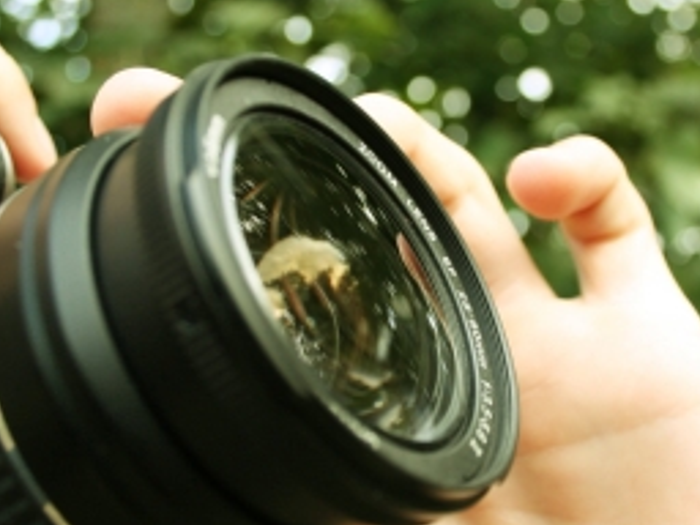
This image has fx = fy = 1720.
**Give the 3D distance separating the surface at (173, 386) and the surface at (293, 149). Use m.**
0.055 m

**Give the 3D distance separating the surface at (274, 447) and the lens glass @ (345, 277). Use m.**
0.050 m

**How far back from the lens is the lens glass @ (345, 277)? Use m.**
It's 0.259 m away.

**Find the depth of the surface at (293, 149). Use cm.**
About 25.9 cm from the camera.

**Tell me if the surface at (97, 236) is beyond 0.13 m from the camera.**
Yes.

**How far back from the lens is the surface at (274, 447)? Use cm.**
Somewhere near 21.4 cm.

